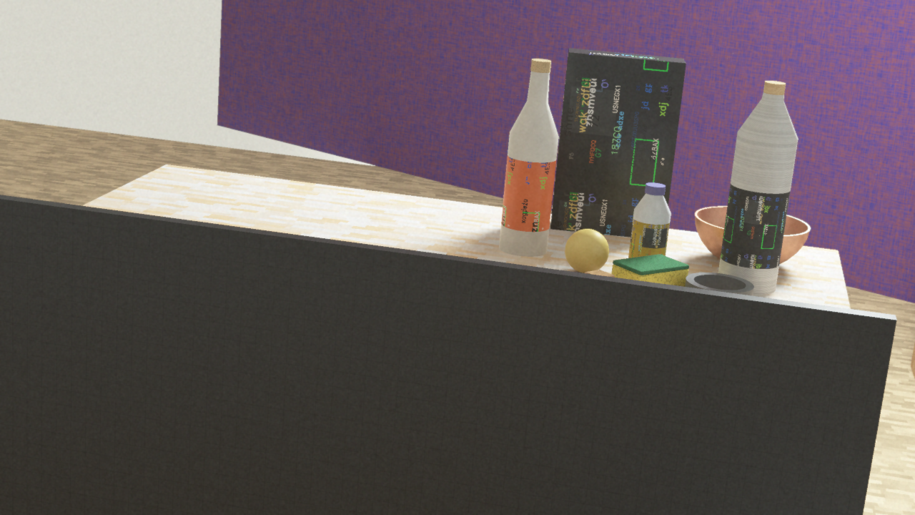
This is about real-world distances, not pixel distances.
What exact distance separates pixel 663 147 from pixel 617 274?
0.344 meters

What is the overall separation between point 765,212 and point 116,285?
931 millimetres

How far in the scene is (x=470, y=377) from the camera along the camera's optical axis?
1809 mm

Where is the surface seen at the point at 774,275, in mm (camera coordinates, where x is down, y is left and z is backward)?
(27, -474, -2149)

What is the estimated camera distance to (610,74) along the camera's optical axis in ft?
7.679

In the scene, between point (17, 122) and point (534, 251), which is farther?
point (17, 122)

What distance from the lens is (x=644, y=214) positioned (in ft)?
7.131

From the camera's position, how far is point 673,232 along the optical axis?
246.9 cm

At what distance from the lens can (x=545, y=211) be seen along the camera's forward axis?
7.322 feet

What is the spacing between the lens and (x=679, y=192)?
19.810 feet

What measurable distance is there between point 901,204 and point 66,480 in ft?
13.689

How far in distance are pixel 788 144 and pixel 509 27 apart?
14.541 feet

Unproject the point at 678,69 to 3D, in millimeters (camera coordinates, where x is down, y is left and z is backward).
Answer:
(-304, -358, -2330)

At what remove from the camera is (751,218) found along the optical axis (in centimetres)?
211.2

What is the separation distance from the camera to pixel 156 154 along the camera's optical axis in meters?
6.897

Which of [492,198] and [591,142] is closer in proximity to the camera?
[591,142]

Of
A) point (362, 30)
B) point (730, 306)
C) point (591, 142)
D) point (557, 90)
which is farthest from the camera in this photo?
point (362, 30)
